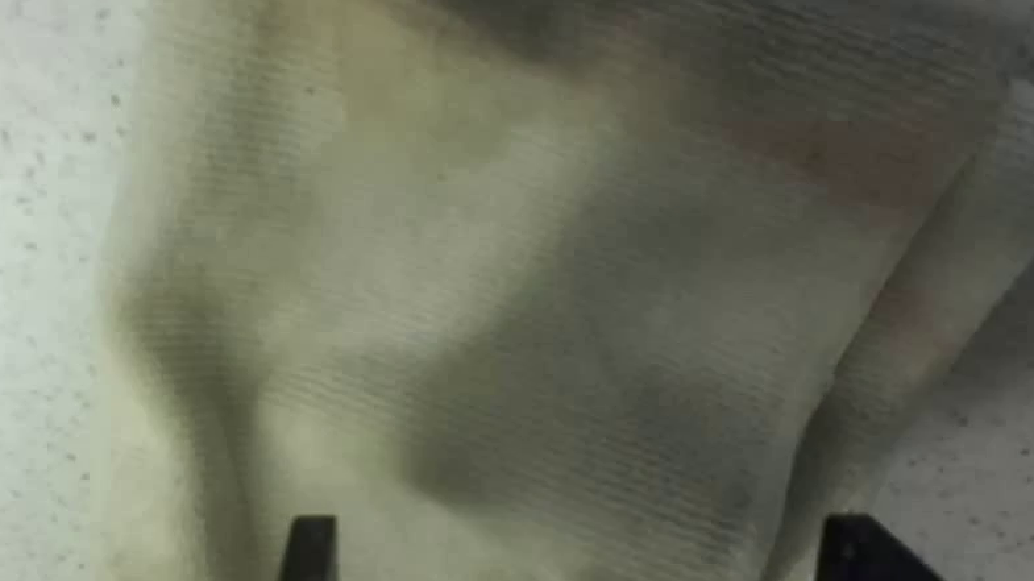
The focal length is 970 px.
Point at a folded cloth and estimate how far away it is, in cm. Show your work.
Location: (490, 322)
Endpoints: (109, 275), (961, 352)
Size in pixels = sqrt((961 - 109)^2 + (352 - 275)^2) = 855 px
Physical size ≈ 15.3 cm
Depth = focal length * physical size / size in pixels = 970 * 15.3 / 855 = 17.4 cm
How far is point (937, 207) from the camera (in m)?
0.159
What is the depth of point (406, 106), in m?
0.156
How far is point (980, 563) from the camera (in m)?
0.214
